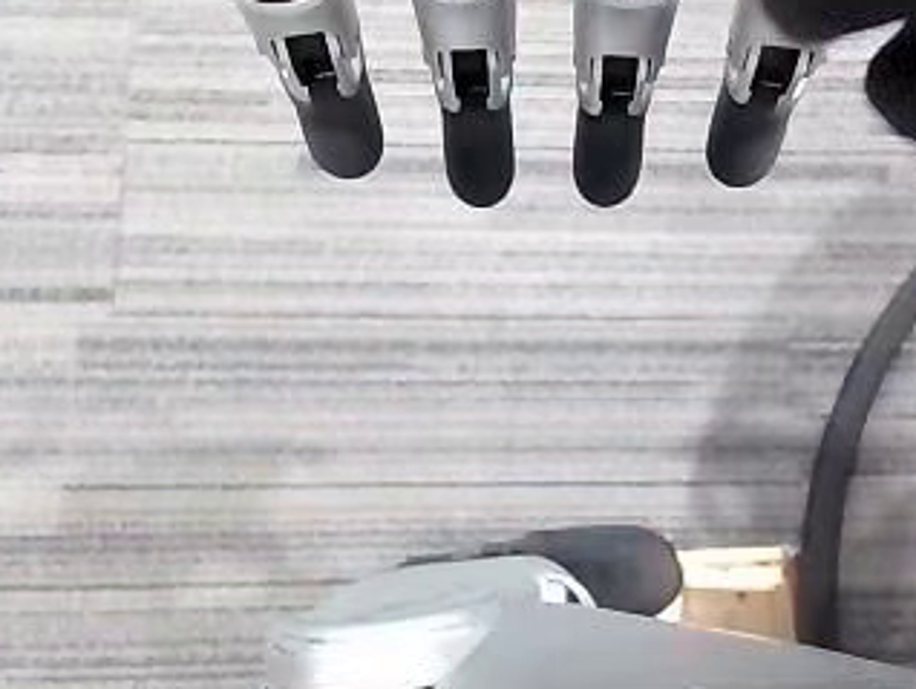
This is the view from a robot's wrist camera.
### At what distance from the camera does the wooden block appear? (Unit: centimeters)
57.7 cm

